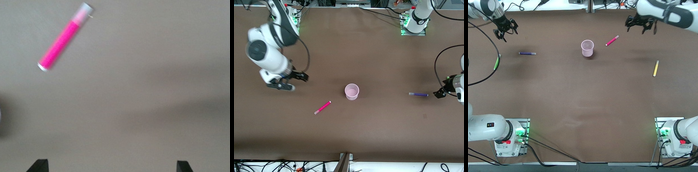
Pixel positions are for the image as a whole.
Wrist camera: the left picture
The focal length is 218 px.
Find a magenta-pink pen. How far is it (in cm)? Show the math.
Location: (65, 37)
Edges: (42, 69), (90, 5)
Apparent span = √((90 − 42)² + (69 − 5)²) = 80 px
True span ≈ 13.7 cm
Depth = focal length × true span / apparent span = 218 × 13.7 / 80 = 37.3 cm
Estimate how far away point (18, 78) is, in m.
0.38
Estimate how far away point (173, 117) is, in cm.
38.6
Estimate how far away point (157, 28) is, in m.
0.36
